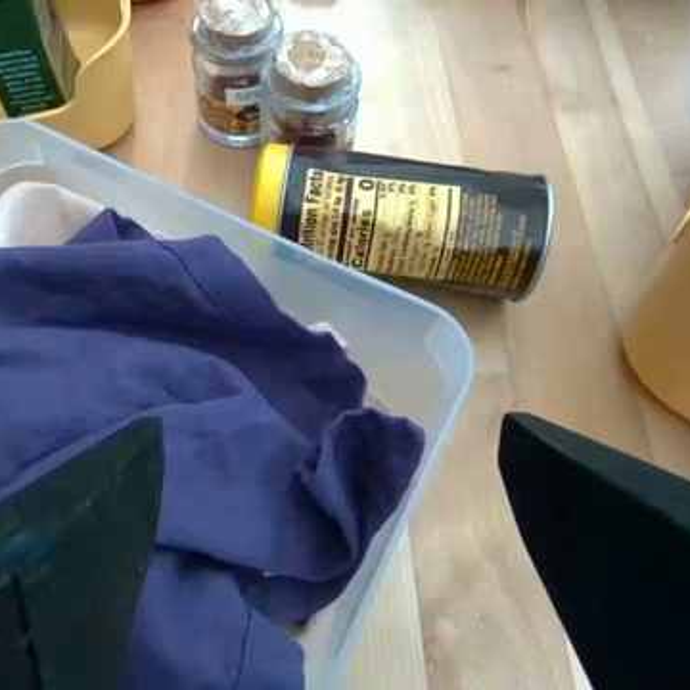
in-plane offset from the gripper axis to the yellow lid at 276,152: Left: 1 cm / up: 4 cm.
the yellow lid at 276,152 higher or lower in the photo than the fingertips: Higher.
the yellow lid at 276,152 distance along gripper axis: 15 cm.
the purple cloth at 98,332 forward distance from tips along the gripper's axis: 8 cm.
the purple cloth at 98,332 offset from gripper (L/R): Left: 6 cm.
